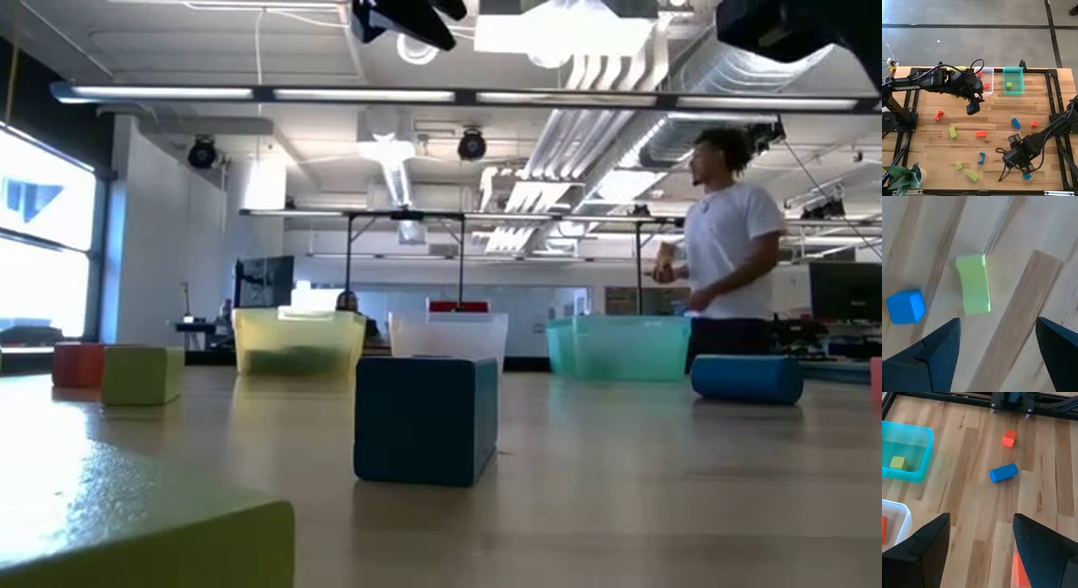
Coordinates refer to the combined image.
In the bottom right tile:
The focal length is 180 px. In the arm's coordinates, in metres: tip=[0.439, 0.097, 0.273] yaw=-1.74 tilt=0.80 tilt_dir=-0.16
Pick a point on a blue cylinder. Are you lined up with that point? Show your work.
Blue cylinder: at (1003, 472)
Going straight down, the gripper lands at: (975, 560)
Error right in the image ≈ 0.068 m
Error up in the image ≈ 0.190 m
Image right, in the arm's axes = (cos(yaw), sin(yaw)) = (cos(-1.74), sin(-1.74)) = (-0.168, -0.986)
Image up, in the arm's axes = (-sin(yaw), cos(yaw)) = (0.986, -0.168)
Move = error right × image right + error up × image up = 0.068 × (-0.168, -0.986) + 0.190 × (0.986, -0.168) = (0.176, -0.099) m
Goal = tip + move = (0.439, 0.097) + (0.176, -0.099) = (0.615, -0.002) m
Distance to move = √(0.176² + (-0.099)²) = 0.202 m
Lined up (within 0.02 m)? 0.202 ≥ 0.02, so no
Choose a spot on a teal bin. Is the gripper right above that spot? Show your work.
Teal bin: at (921, 436)
Going straight down, the gripper lands at: (975, 560)
Error right in the image ≈ -0.134 m
Error up in the image ≈ 0.289 m
Image right, in the arm's axes = (cos(yaw), sin(yaw)) = (cos(-1.74), sin(-1.74)) = (-0.168, -0.986)
Image up, in the arm's axes = (-sin(yaw), cos(yaw)) = (0.986, -0.168)
Move = error right × image right + error up × image up = -0.134 × (-0.168, -0.986) + 0.289 × (0.986, -0.168) = (0.307, 0.084) m
Goal = tip + move = (0.439, 0.097) + (0.307, 0.084) = (0.746, 0.181) m
Distance to move = √(0.307² + 0.084²) = 0.318 m
Lined up (within 0.02 m)? 0.318 ≥ 0.02, so no
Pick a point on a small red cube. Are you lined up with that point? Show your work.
Small red cube: at (1010, 438)
Going straight down, the gripper lands at: (975, 560)
Error right in the image ≈ 0.092 m
Error up in the image ≈ 0.291 m
Image right, in the arm's axes = (cos(yaw), sin(yaw)) = (cos(-1.74), sin(-1.74)) = (-0.168, -0.986)
Image up, in the arm's axes = (-sin(yaw), cos(yaw)) = (0.986, -0.168)
Move = error right × image right + error up × image up = 0.092 × (-0.168, -0.986) + 0.291 × (0.986, -0.168) = (0.271, -0.140) m
Goal = tip + move = (0.439, 0.097) + (0.271, -0.140) = (0.710, -0.043) m
Distance to move = √(0.271² + (-0.140)²) = 0.305 m
Lined up (within 0.02 m)? 0.305 ≥ 0.02, so no
